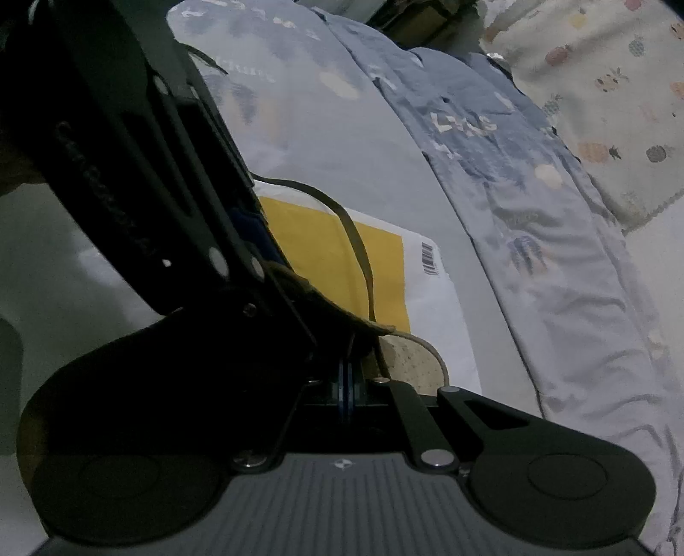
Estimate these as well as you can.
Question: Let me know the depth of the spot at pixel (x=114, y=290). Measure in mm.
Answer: That's 152 millimeters.

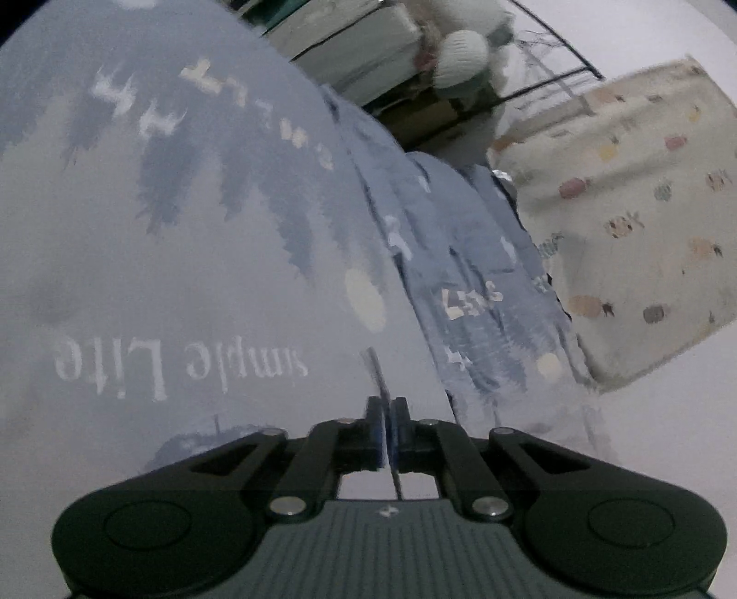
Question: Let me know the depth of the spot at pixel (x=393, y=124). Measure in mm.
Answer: That's 1164 millimeters.

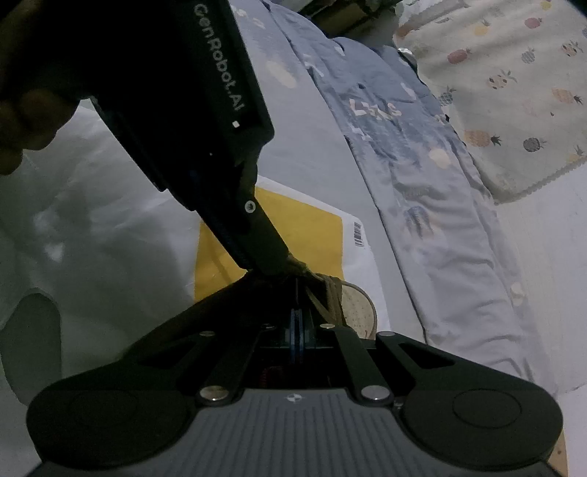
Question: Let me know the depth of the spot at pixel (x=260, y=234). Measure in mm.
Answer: That's 126 millimeters.

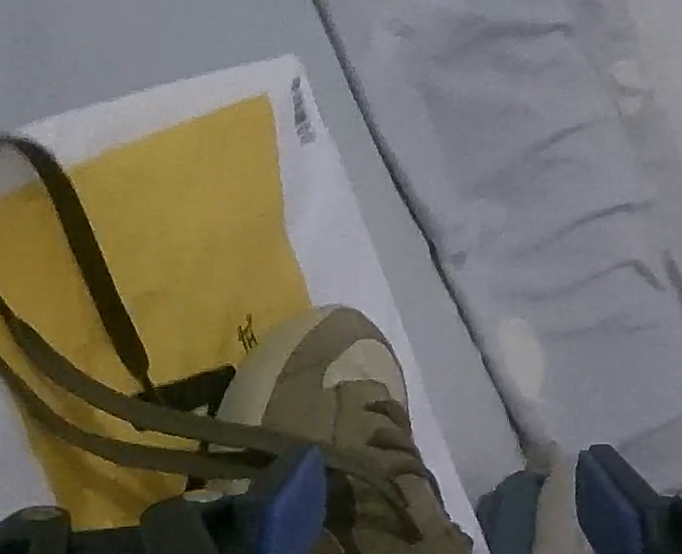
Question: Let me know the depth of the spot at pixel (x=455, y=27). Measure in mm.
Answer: That's 715 millimeters.

